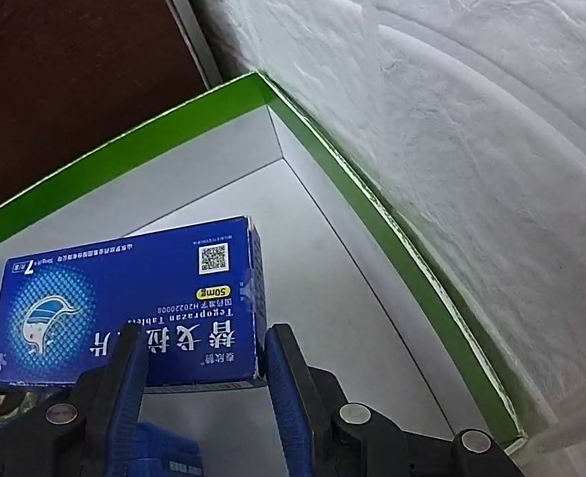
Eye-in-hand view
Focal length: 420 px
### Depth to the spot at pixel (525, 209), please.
8.2 centimeters

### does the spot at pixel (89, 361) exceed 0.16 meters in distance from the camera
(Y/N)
N

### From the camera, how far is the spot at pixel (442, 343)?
13.4 centimeters

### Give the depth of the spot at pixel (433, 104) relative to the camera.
9.5 centimeters

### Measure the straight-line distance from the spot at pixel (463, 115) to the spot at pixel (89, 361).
12.5 centimeters

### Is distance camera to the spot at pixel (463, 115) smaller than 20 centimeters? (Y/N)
Y

